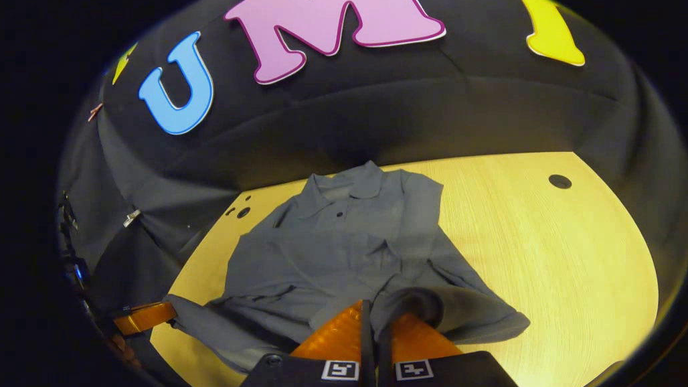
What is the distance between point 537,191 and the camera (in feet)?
0.93

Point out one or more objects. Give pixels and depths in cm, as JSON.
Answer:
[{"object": "shirt", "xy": [342, 246], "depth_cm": 32.2}]

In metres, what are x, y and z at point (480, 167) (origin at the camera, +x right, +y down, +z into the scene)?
(0.304, -0.075, 0.413)

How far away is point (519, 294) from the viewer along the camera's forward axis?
0.540ft

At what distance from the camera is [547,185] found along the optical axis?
0.28 meters

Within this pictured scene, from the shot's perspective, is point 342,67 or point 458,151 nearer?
point 342,67

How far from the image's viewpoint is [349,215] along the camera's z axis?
41.8 centimetres

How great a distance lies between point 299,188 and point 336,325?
54.3 cm

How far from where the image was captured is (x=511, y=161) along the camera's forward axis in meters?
0.39

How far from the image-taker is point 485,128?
377 millimetres

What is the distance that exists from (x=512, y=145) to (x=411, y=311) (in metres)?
0.51

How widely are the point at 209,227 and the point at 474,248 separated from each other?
0.97 m

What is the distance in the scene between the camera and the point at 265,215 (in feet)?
1.84

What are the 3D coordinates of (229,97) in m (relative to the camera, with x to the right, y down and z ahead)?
(-0.259, -0.244, 0.383)

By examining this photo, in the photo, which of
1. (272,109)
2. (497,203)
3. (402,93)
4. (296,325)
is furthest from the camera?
(272,109)

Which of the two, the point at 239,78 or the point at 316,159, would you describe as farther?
the point at 316,159

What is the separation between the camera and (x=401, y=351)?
0.221 feet

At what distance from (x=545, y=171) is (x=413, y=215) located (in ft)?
1.13
